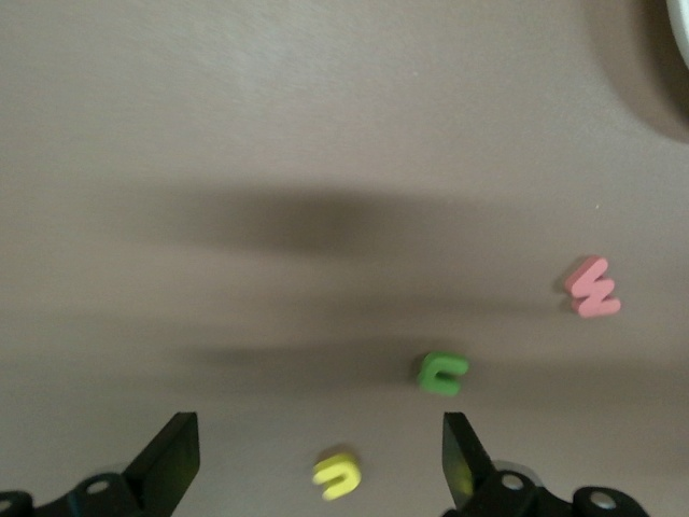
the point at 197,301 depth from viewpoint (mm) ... 217
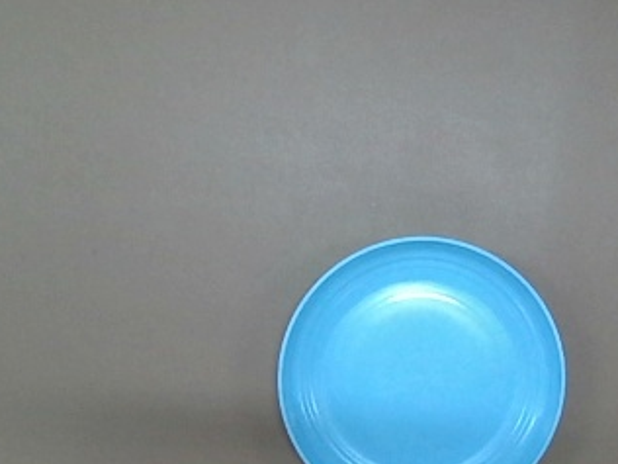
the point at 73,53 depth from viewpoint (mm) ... 557
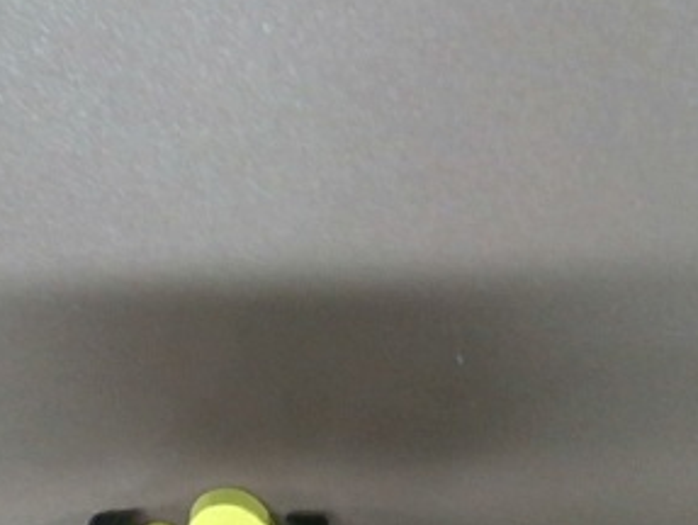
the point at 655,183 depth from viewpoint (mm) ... 165
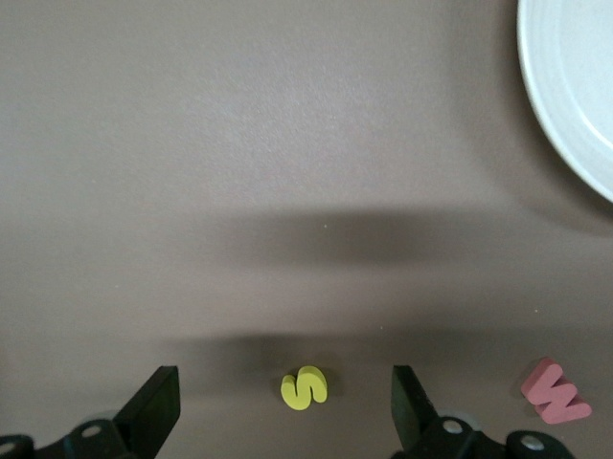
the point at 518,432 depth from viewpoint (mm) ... 101
